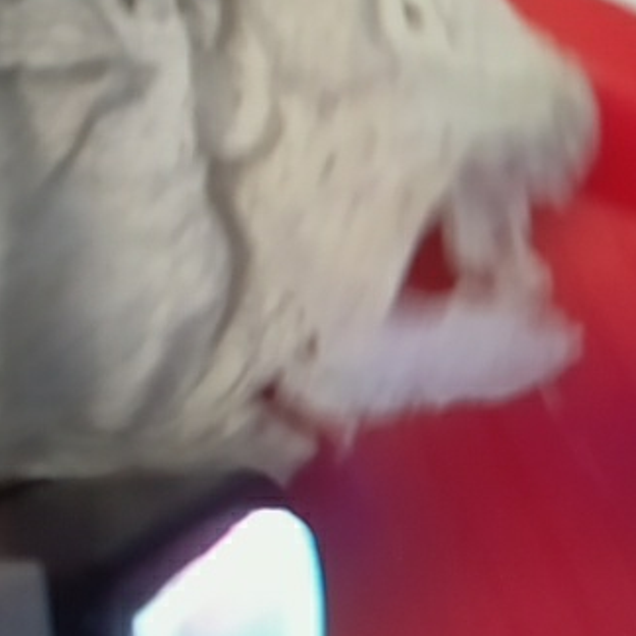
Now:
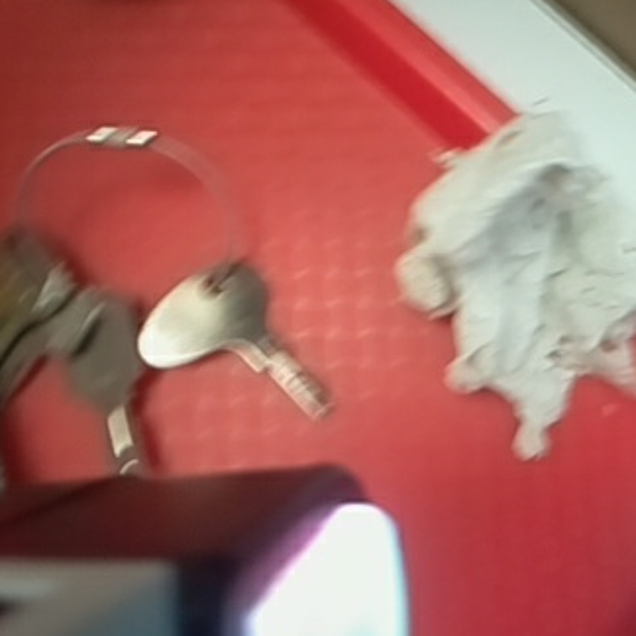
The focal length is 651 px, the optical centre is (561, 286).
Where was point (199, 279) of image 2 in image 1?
out of view
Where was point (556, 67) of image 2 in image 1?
out of view
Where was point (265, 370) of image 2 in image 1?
out of view
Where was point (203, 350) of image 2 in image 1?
out of view
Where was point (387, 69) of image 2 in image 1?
out of view
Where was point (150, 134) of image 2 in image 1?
out of view
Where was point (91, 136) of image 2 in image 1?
out of view
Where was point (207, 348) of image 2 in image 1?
out of view
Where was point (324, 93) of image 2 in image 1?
out of view
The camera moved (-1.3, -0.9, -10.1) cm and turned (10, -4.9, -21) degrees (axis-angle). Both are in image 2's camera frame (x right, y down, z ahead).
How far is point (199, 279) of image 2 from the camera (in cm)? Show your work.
In image 1: out of view, so can't triangulate
Depth: about 16.2 cm
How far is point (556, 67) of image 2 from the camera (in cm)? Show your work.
In image 1: out of view, so can't triangulate
Depth: about 19.9 cm
